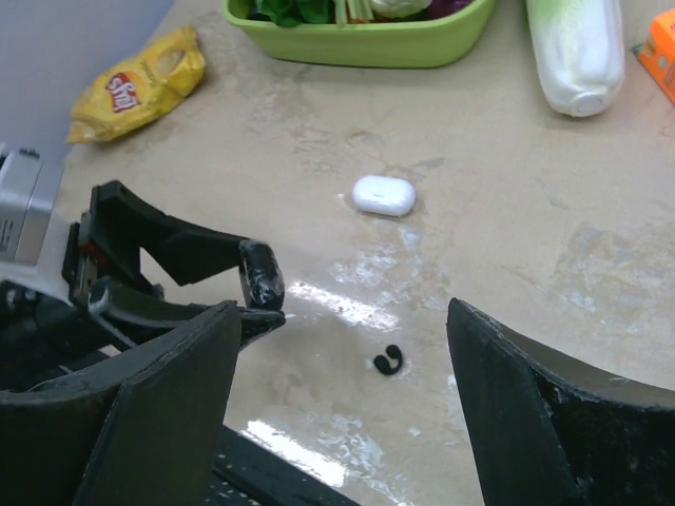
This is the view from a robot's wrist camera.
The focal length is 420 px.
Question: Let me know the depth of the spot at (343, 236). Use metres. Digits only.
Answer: 0.442

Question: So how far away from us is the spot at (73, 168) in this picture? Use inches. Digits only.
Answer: 24.7

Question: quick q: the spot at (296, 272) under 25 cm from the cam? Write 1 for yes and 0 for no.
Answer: 0

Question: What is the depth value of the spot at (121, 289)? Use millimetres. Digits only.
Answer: 222

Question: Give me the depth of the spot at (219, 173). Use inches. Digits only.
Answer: 20.9

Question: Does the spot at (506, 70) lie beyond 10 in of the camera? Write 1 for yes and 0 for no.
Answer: 1

